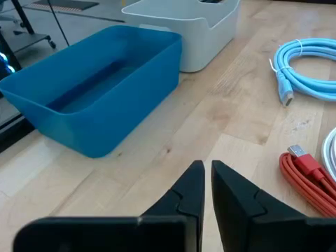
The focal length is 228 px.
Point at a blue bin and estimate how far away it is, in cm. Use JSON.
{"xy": [99, 83], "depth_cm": 33.5}
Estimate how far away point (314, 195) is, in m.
0.175
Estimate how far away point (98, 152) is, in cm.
23.0
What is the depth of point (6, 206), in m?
0.203
